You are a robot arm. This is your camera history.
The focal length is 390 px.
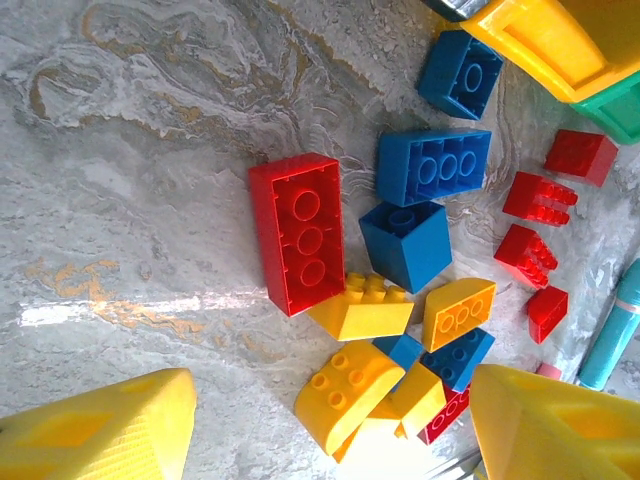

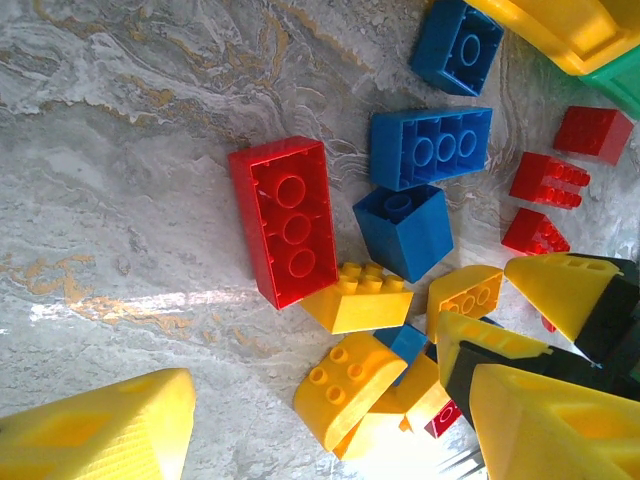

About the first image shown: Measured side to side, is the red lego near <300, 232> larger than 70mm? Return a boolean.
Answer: False
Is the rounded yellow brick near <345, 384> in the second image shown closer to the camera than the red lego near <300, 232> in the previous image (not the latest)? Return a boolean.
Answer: False
